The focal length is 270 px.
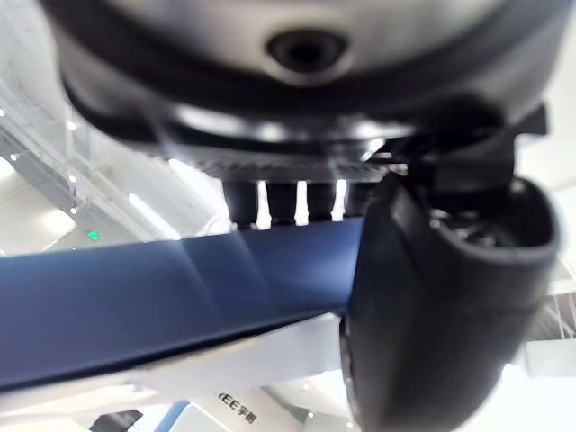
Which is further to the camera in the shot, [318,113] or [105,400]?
[105,400]

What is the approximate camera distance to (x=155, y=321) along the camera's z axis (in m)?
0.08

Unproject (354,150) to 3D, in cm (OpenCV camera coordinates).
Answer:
(1.2, -1.9, 6.0)

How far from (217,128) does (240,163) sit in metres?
0.01

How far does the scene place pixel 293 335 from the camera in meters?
0.09

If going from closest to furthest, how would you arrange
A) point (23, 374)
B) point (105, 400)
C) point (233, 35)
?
1. point (233, 35)
2. point (23, 374)
3. point (105, 400)

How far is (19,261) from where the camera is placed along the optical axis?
0.08 meters

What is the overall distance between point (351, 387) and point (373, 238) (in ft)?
0.16

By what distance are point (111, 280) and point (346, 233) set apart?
0.250 ft

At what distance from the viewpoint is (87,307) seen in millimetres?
76

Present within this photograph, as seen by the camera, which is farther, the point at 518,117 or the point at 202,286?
the point at 202,286

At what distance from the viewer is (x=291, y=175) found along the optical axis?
0.247 feet

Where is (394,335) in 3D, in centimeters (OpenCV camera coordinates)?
(2.0, 2.1, 5.8)

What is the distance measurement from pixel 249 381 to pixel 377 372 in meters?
0.06

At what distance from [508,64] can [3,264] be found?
0.428 ft

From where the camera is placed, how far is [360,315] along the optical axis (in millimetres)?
71

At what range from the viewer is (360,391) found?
7.6 centimetres

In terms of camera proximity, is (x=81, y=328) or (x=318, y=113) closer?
(x=318, y=113)

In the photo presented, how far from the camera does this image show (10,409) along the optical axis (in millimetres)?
73

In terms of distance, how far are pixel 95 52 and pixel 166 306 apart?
0.207ft

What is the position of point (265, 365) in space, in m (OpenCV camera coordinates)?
(-0.013, 0.048, 0.099)

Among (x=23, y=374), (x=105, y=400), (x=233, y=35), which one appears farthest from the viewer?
(x=105, y=400)

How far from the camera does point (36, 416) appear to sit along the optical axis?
3.27 inches
